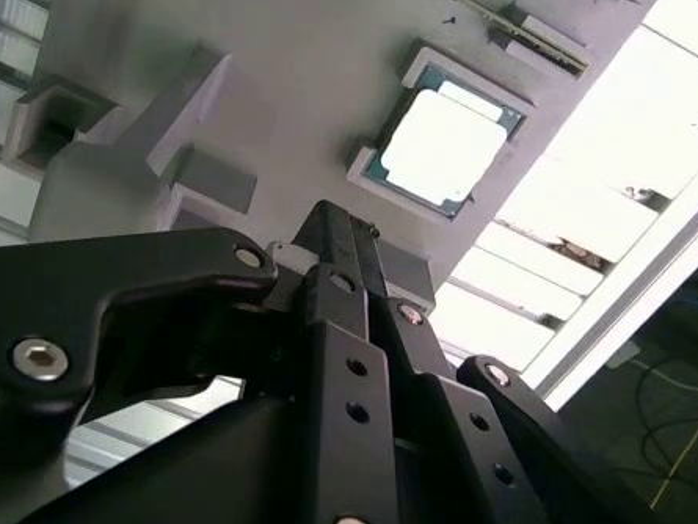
Of the grey fixture plate located at x=264, y=38 and the point at x=74, y=195, the shallower in depth is the point at x=74, y=195.
From the camera's viewpoint, the farther of the point at x=242, y=490 and the point at x=621, y=170 is the point at x=621, y=170.
The distance separating the grey fixture plate located at x=264, y=38 and the point at x=653, y=66 is roughly 6.5 inches.
In camera coordinates, the point at x=163, y=22 has a depth of 10.0 inches.
The camera sees the point at x=668, y=93 at a depth of 11.1 inches.
The point at x=33, y=54 appears at a camera distance of 10.5 inches.
